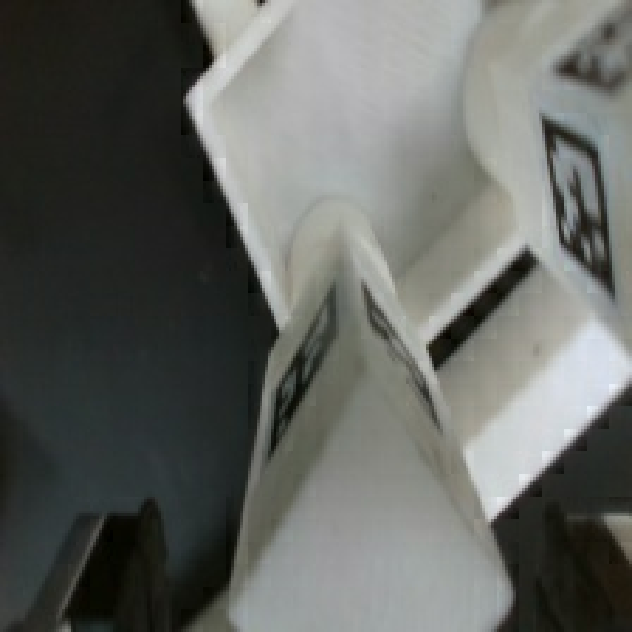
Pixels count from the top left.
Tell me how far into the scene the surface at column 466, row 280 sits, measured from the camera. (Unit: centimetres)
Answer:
13.8
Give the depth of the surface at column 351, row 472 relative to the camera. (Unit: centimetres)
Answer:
6.5
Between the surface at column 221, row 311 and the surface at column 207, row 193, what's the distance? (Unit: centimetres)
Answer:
2.4
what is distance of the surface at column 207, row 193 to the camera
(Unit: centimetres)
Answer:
15.0
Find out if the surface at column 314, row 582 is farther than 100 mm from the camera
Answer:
No
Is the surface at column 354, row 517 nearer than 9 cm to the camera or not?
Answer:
Yes
